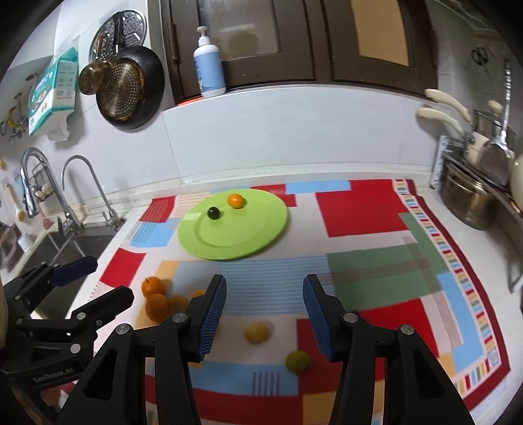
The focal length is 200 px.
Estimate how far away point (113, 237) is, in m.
0.457
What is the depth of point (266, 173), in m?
0.477
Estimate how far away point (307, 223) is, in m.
0.380
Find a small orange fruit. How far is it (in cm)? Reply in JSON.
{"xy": [151, 285], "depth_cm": 25.7}
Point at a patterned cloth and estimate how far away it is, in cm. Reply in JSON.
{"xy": [373, 242], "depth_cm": 31.7}
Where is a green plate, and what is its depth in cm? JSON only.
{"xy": [240, 232], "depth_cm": 37.6}
